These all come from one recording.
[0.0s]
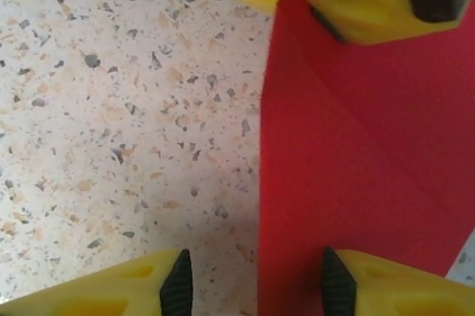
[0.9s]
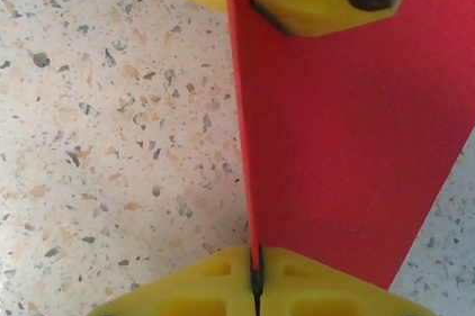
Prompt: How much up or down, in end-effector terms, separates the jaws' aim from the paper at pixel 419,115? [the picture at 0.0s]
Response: 1.8 centimeters up.

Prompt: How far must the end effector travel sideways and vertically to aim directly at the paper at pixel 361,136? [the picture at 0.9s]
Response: About 2.8 centimeters right and 1.3 centimeters up.

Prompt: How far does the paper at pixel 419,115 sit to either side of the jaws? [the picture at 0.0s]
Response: Probably 4.3 centimeters right.

